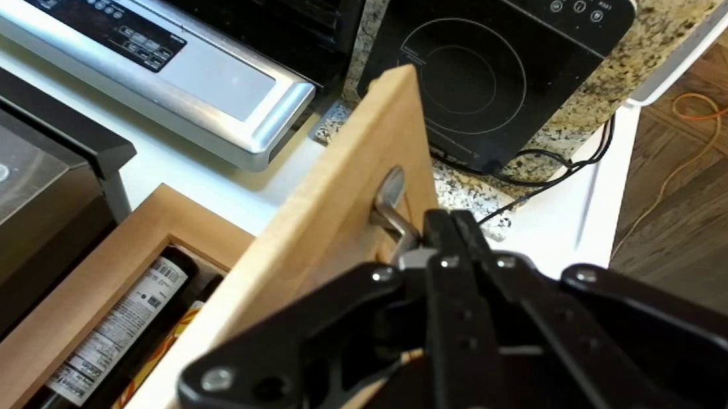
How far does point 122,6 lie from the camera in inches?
31.65

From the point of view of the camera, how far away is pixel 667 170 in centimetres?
179.7

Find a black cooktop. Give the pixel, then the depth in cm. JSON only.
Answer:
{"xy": [472, 71], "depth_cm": 71.7}

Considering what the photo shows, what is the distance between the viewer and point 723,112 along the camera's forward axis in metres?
1.560

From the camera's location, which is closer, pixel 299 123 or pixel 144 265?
pixel 144 265

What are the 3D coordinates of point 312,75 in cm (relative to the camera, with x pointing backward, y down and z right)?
(-83.4, -22.4, -9.0)

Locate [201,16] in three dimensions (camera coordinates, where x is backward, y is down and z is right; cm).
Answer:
(-83.5, -32.6, -28.1)

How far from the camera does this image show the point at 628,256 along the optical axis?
2.188 meters

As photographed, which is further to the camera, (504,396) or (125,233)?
(125,233)

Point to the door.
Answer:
(333, 189)

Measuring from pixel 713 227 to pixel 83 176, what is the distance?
2.185 meters

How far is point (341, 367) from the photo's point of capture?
114 millimetres

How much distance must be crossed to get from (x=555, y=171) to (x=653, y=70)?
0.812ft

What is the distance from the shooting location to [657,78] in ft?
3.693

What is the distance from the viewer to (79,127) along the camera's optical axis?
15.52 inches

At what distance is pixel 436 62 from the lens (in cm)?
73.3

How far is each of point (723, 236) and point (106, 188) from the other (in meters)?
2.203

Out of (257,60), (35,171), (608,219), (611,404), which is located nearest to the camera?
(611,404)

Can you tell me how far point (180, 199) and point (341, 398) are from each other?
15.93 inches
